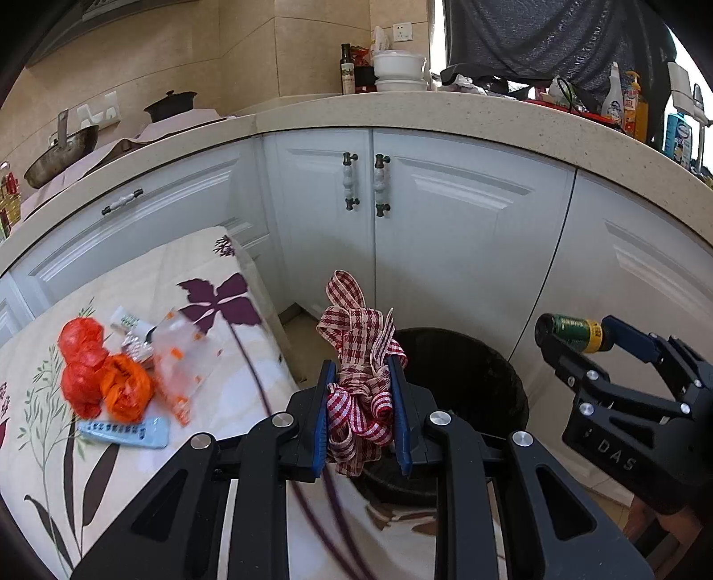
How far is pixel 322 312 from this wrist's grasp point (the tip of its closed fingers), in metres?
0.789

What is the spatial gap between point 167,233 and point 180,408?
0.617m

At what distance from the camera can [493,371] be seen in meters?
0.381

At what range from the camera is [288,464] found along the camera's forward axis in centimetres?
6.2

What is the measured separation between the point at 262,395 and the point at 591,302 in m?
0.424

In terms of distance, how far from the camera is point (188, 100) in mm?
587

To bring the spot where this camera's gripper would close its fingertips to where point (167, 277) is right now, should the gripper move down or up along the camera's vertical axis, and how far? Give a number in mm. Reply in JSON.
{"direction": "up", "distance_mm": 62}

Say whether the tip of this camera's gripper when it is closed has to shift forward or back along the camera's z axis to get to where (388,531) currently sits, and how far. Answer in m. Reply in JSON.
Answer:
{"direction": "forward", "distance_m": 0.020}

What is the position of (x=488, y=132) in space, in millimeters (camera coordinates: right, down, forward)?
(160, -209, 269)

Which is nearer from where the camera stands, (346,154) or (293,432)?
(293,432)

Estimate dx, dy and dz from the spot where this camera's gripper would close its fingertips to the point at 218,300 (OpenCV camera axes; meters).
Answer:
(-0.135, -0.034, 0.105)

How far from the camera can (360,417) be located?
0.091 metres

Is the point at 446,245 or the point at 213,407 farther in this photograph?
the point at 446,245

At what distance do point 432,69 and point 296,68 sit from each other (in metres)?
0.472

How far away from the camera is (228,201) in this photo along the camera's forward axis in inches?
26.06

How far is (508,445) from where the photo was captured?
0.062 meters

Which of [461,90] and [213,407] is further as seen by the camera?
[461,90]

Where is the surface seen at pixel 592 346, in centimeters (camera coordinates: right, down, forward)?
(15.6, 3.2, 13.3)

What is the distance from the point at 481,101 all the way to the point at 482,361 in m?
0.376

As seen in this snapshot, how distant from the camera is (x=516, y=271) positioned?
37.3 cm

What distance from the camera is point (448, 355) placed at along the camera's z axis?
0.434 meters

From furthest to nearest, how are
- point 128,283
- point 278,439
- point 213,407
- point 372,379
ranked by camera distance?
point 128,283, point 213,407, point 372,379, point 278,439

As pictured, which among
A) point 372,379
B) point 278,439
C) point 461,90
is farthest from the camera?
point 461,90

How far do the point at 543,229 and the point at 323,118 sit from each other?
1.418 feet

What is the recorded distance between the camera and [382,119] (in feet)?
1.195

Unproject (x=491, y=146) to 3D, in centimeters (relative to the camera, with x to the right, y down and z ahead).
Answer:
(17.8, -20.8, 29.8)

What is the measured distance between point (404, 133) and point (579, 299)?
37.5cm
